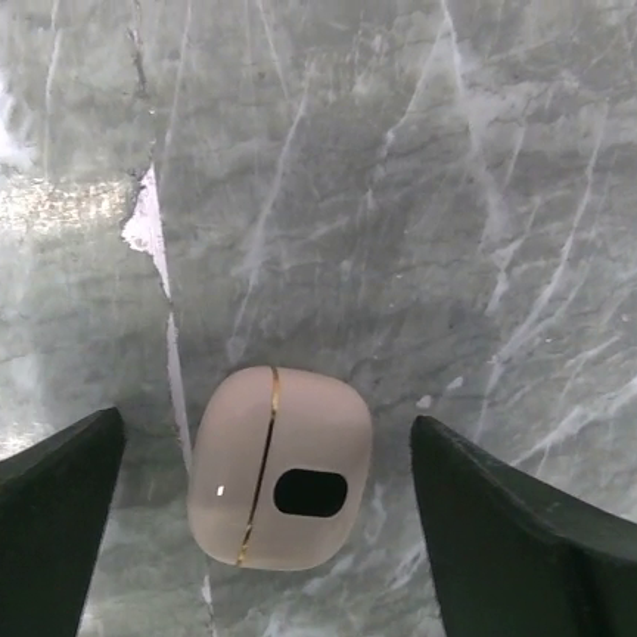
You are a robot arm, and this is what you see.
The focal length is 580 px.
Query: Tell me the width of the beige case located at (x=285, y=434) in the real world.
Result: 4.3 centimeters
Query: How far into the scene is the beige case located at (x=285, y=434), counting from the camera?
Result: 13.7 centimeters
